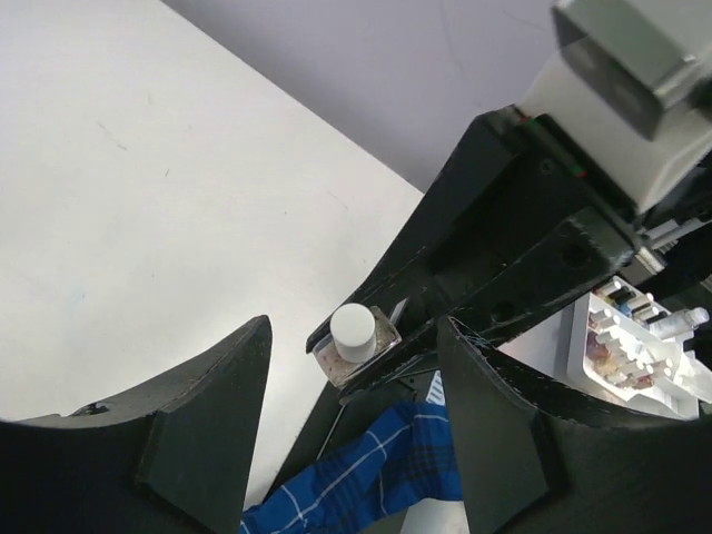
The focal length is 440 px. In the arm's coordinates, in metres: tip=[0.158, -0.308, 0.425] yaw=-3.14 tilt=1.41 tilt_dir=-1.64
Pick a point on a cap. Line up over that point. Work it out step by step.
Cap: pixel (354, 329)
Going straight down, the gripper lands at: (207, 455)
Offset right in the picture ≈ 0.009 m
Offset up in the picture ≈ 0.008 m
Picture right, in the arm's axes = (cos(yaw), sin(yaw)) = (cos(-3.14), sin(-3.14)) = (-1.000, -0.002)
Picture up, in the arm's axes = (-sin(yaw), cos(yaw)) = (0.002, -1.000)
Move = offset right * picture right + offset up * picture up = 0.009 * (-1.000, -0.002) + 0.008 * (0.002, -1.000) = (-0.009, -0.008) m
New position = tip + move = (0.158, -0.308) + (-0.009, -0.008) = (0.149, -0.316) m
Length of the move = sqrt((-0.009)^2 + (-0.008)^2) = 0.012 m
Already lined up (within 0.02 m)? 0.012 < 0.02, so yes
